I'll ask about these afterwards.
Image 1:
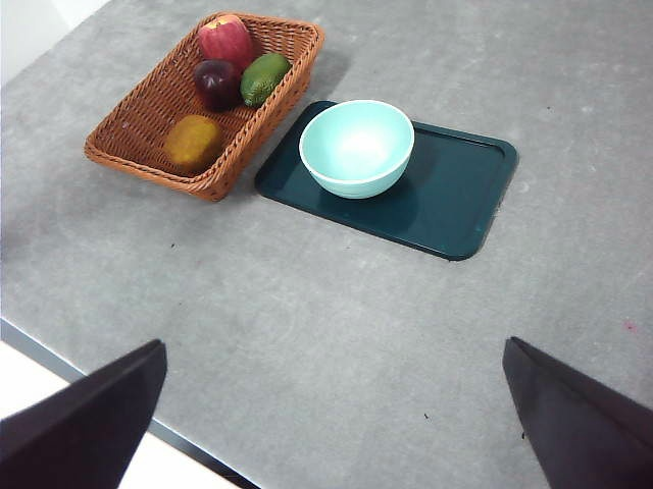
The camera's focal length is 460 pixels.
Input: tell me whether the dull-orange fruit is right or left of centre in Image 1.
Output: Left.
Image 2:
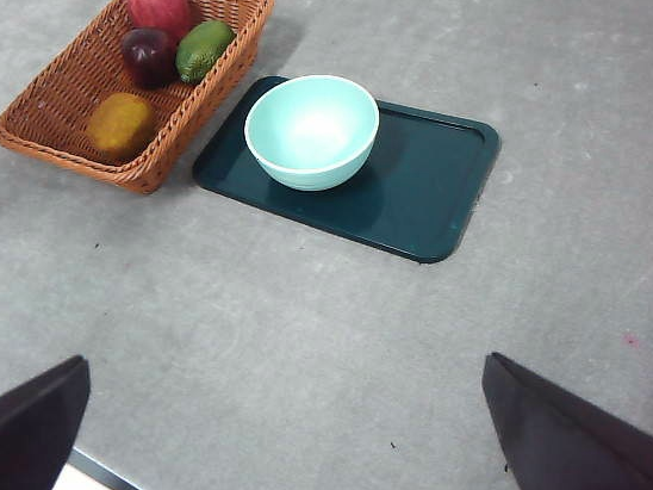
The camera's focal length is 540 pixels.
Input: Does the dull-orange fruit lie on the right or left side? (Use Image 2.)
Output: Left.
